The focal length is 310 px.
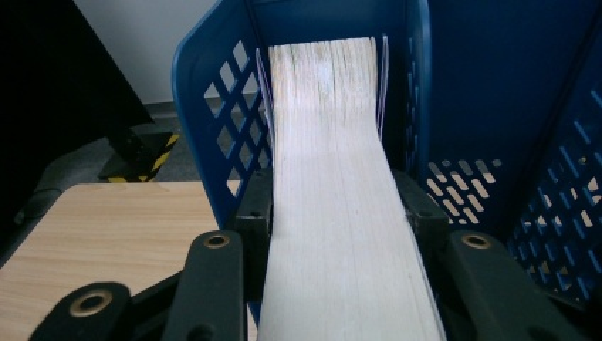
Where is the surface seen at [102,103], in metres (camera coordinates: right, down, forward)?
(-0.832, -0.284, 1.292)

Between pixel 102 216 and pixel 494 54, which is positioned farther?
pixel 102 216

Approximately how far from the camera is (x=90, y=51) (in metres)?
1.198

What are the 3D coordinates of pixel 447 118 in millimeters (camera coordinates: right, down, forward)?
(93, -32, 192)

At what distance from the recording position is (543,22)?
0.472 ft

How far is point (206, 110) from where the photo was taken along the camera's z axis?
0.127 meters

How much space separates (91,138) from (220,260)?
1767mm

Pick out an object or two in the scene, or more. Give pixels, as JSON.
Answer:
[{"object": "blue perforated plastic file rack", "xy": [215, 107]}, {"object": "thick white-paged book", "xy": [334, 176]}]

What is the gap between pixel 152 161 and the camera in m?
1.521

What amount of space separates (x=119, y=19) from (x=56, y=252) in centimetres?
130.1

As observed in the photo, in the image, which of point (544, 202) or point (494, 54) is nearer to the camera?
point (494, 54)

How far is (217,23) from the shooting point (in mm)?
136

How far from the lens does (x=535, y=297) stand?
0.177ft

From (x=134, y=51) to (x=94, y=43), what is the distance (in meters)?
0.295

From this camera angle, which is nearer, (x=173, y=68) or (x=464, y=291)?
(x=464, y=291)

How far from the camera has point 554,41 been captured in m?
0.149

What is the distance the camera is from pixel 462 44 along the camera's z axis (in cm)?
15.8

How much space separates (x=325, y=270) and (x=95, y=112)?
1528 mm
